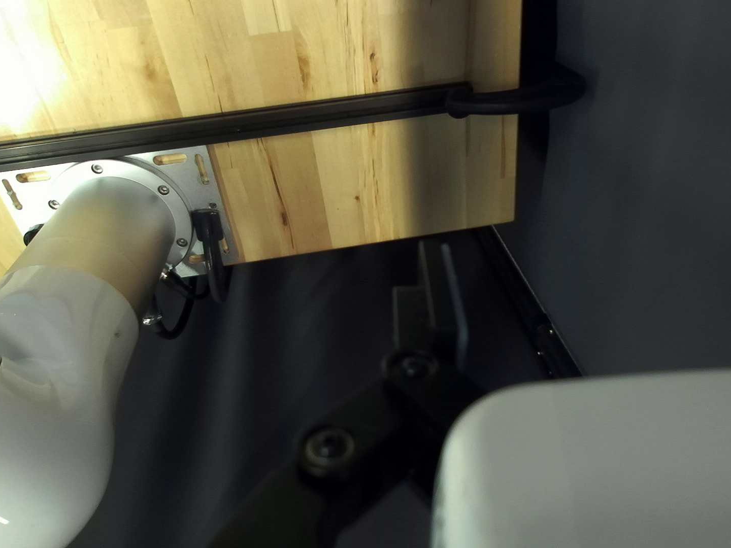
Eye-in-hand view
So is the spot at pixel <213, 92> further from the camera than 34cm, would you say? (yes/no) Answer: Yes
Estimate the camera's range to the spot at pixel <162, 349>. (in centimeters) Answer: About 75.5cm
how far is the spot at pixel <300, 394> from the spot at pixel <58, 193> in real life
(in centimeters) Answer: About 35.1cm
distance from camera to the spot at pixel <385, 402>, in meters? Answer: About 0.102m
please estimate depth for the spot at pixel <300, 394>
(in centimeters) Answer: About 67.9cm
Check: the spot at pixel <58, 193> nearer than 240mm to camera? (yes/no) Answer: No
